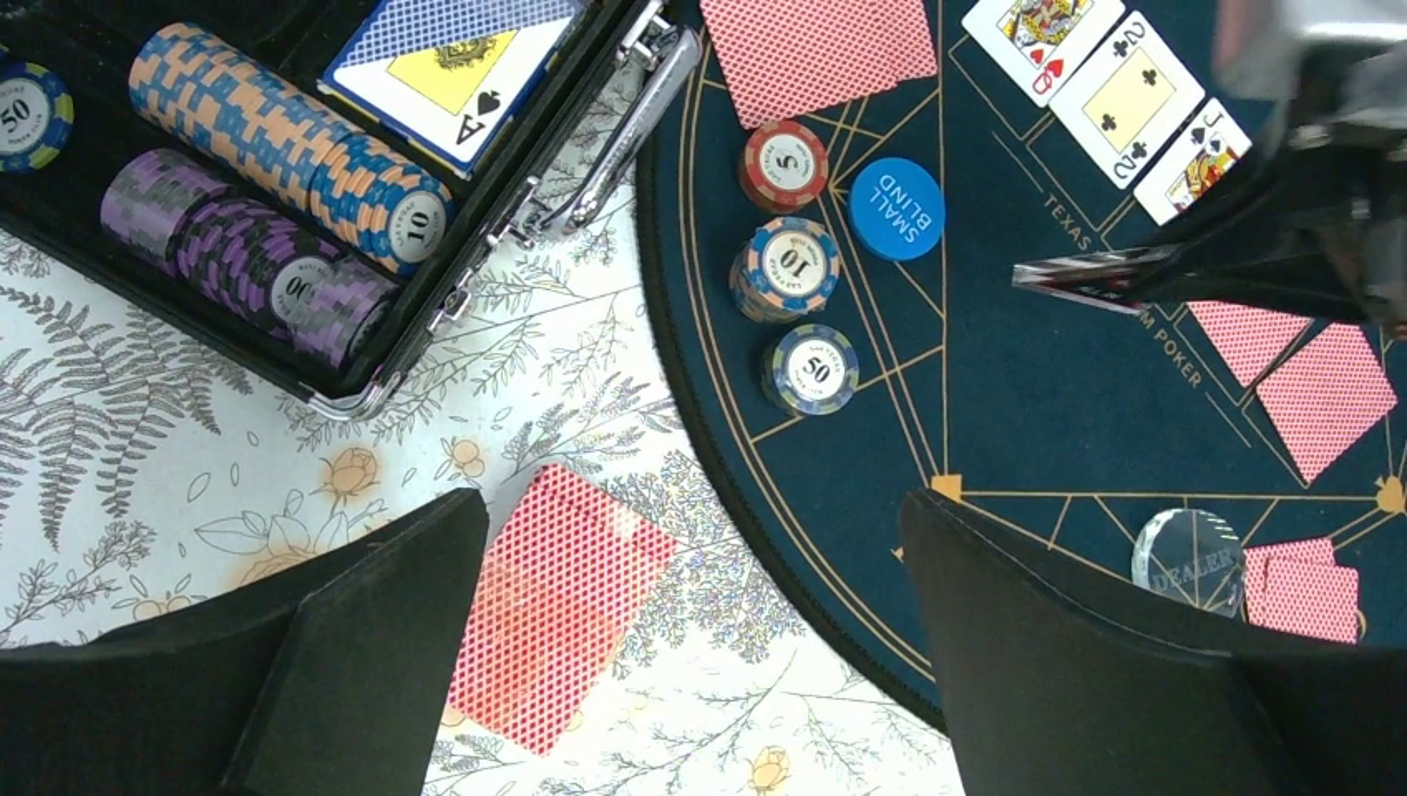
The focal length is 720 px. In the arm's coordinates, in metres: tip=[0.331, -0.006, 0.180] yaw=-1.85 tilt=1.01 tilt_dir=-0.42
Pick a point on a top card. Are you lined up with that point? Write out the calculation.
Top card: pixel (1130, 95)
Going straight down, the gripper lands at: (615, 492)
Error right in the image: about 0.276 m
Error up in the image: about 0.217 m
Image right, in the arm's axes = (cos(yaw), sin(yaw)) = (cos(-1.85), sin(-1.85)) = (-0.276, -0.961)
Image up, in the arm's axes = (-sin(yaw), cos(yaw)) = (0.961, -0.276)
Move = error right * image right + error up * image up = 0.276 * (-0.276, -0.961) + 0.217 * (0.961, -0.276) = (0.132, -0.325) m
New position = tip + move = (0.331, -0.006) + (0.132, -0.325) = (0.463, -0.331) m
Distance to move = sqrt(0.132^2 + (-0.325)^2) = 0.351 m
Lined up (within 0.02 m)? 0.351 >= 0.02, so no
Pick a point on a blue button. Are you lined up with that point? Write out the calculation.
Blue button: pixel (896, 198)
Going straight down, the gripper lands at: (615, 492)
Error right in the image: about 0.130 m
Error up in the image: about 0.141 m
Image right, in the arm's axes = (cos(yaw), sin(yaw)) = (cos(-1.85), sin(-1.85)) = (-0.276, -0.961)
Image up, in the arm's axes = (-sin(yaw), cos(yaw)) = (0.961, -0.276)
Move = error right * image right + error up * image up = 0.130 * (-0.276, -0.961) + 0.141 * (0.961, -0.276) = (0.100, -0.164) m
New position = tip + move = (0.331, -0.006) + (0.100, -0.164) = (0.431, -0.170) m
Distance to move = sqrt(0.100^2 + (-0.164)^2) = 0.192 m
Lined up (within 0.02 m)? 0.192 >= 0.02, so no
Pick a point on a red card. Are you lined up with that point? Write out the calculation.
Red card: pixel (1326, 397)
Going straight down, the gripper lands at: (615, 492)
Error right in the image: about 0.401 m
Error up in the image: about 0.055 m
Image right, in the arm's axes = (cos(yaw), sin(yaw)) = (cos(-1.85), sin(-1.85)) = (-0.276, -0.961)
Image up, in the arm's axes = (-sin(yaw), cos(yaw)) = (0.961, -0.276)
Move = error right * image right + error up * image up = 0.401 * (-0.276, -0.961) + 0.055 * (0.961, -0.276) = (-0.058, -0.401) m
New position = tip + move = (0.331, -0.006) + (-0.058, -0.401) = (0.273, -0.407) m
Distance to move = sqrt((-0.058)^2 + (-0.401)^2) = 0.405 m
Lined up (within 0.02 m)? 0.405 >= 0.02, so no
